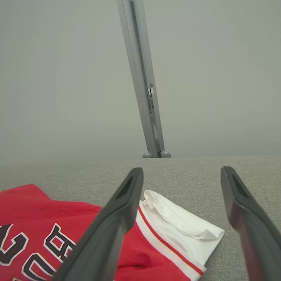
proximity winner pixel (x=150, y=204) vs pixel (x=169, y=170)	Pixel (x=150, y=204).
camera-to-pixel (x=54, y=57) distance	760 millimeters.
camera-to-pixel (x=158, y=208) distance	264 millimeters.
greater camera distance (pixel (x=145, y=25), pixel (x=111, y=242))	Pixel (x=145, y=25).
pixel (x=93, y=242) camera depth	65 millimeters.
